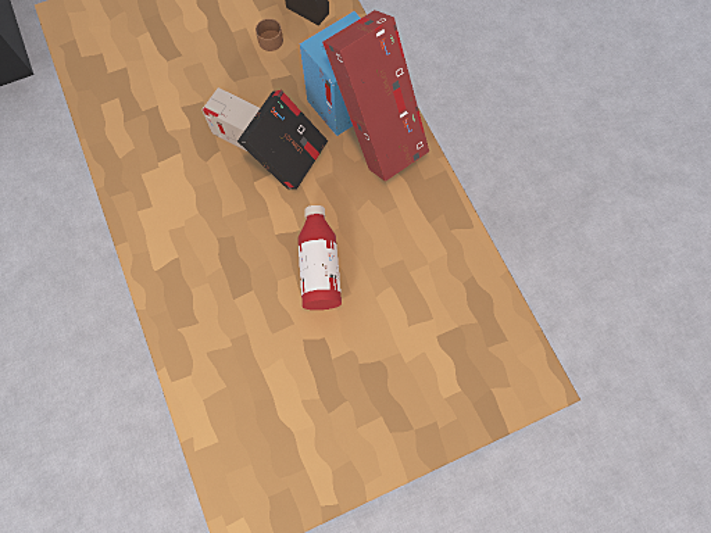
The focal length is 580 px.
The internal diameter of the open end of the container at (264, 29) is 4 centimeters.
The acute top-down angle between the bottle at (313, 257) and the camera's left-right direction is 85°.
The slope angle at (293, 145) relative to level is 48°.
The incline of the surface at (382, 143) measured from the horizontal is 61°.
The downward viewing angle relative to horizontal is 71°.
